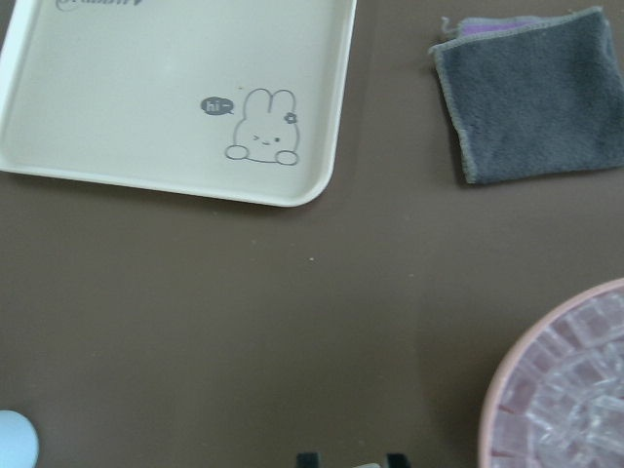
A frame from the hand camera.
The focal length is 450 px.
how far away is the surface at (563, 62) from the surface at (66, 133)
I need it in cm. Digits only.
Answer: 41.6
Please determine how far apart the surface at (391, 328) and the surface at (217, 84) are. I need it in cm. Digits only.
Answer: 24.8
In this picture, how far from the camera is the surface at (230, 160) in cm? Digits only.
Answer: 37.1
